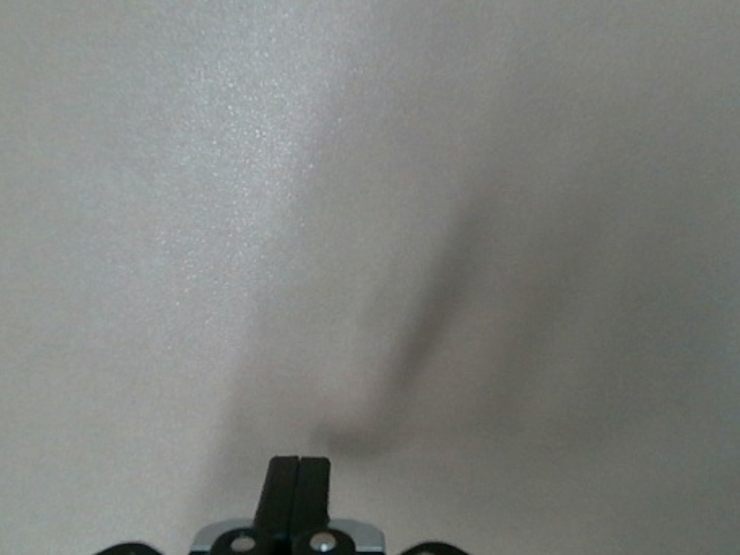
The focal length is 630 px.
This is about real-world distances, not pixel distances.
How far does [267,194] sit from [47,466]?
10.9 cm

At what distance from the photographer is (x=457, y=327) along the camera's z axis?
17.3 centimetres

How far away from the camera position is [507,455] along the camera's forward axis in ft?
0.59

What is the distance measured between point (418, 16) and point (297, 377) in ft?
0.33

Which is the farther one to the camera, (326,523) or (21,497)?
(21,497)

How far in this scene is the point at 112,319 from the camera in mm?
176

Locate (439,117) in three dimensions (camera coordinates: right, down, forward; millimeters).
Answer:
(18, -41, 161)

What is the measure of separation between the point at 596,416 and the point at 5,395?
0.17 metres

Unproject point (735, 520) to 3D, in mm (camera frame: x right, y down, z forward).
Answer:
(103, 68, 183)

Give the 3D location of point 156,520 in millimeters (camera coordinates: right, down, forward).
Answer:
(-65, 73, 188)

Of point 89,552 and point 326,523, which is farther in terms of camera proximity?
point 89,552

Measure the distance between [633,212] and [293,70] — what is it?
3.74 inches

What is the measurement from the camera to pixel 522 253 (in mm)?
168

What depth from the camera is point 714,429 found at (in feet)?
0.58

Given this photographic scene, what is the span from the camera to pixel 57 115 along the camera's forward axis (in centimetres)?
16.4

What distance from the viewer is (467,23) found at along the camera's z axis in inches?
6.12

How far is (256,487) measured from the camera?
18.6 cm

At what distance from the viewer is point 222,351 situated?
0.18 meters

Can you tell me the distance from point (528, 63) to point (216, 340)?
0.365ft

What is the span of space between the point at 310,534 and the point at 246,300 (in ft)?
0.23
